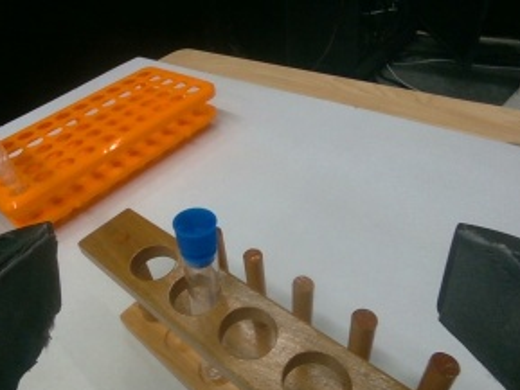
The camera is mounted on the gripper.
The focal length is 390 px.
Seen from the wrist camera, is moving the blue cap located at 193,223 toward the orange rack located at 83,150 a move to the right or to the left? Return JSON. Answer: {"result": "left"}
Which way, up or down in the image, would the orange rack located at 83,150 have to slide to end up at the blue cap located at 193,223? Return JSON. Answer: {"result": "down"}
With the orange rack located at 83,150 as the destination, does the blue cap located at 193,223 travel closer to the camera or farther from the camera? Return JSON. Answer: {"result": "farther"}
